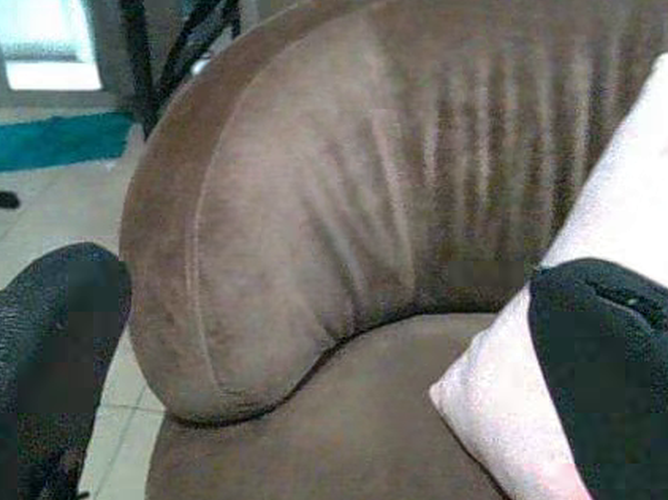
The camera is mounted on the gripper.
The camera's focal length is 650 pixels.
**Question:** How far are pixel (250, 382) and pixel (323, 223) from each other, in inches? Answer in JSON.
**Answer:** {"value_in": 6.2}

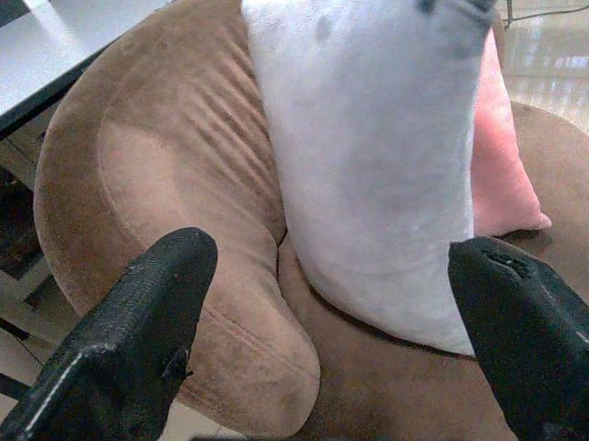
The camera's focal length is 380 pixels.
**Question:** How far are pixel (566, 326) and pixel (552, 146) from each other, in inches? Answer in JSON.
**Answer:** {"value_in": 27.2}

